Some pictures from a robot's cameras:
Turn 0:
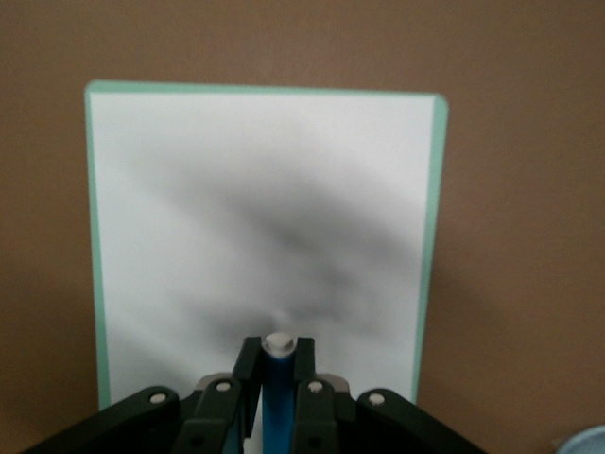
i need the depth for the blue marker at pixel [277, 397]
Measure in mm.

~145 millimeters

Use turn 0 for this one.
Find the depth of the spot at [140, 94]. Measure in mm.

~226 millimeters

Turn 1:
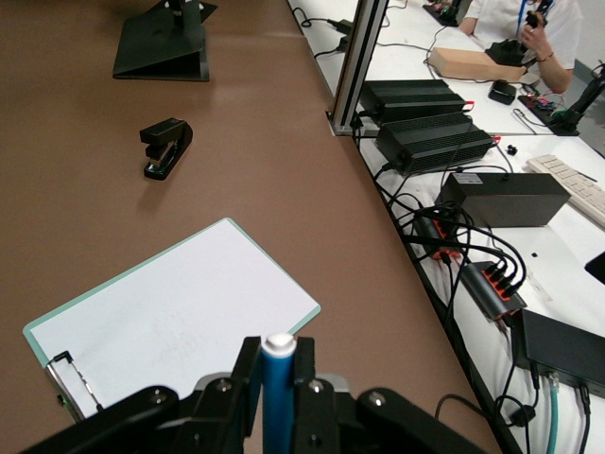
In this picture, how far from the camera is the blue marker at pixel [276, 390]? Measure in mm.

~144 millimeters

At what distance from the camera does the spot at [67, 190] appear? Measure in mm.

~595 millimeters

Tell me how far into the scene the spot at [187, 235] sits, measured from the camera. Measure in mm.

~577 millimeters

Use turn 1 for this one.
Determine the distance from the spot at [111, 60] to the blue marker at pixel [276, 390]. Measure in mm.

~989 millimeters

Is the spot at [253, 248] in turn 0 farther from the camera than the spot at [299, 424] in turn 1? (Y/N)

Y

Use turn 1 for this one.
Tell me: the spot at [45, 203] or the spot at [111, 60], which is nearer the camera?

The spot at [45, 203]

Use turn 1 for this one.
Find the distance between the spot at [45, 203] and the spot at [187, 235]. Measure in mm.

~227 millimeters

